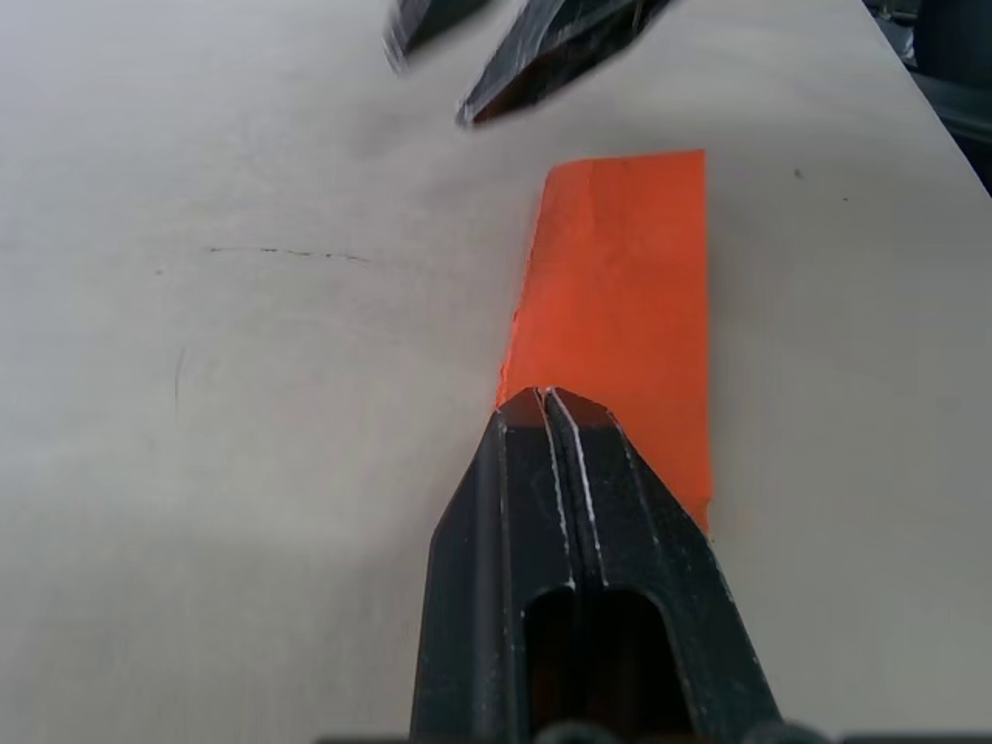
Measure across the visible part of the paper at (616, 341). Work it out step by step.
Physical size ≈ 3.8 cm
Opposite edges: (508, 343), (708, 340)
Apparent size = √((708 − 508)² + (343 − 340)²) = 200 px
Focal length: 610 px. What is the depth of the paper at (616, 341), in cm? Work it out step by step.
Depth = focal length × physical size ÷ apparent size = 610 × 3.8 ÷ 200 = 11.6 cm
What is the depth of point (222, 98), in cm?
17.3
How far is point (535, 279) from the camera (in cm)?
12.5
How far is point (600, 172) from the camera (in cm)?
13.9
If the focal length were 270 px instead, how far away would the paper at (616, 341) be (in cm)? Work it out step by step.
Depth = focal length × physical size ÷ apparent size = 270 × 3.8 ÷ 200 = 5.1 cm
